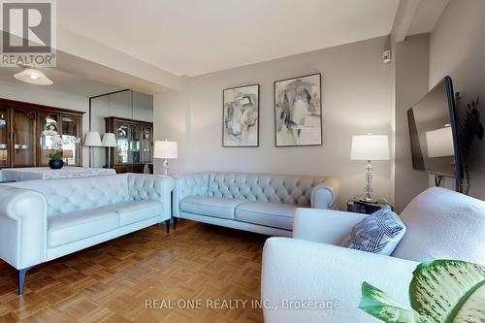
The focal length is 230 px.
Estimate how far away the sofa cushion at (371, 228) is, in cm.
98.1
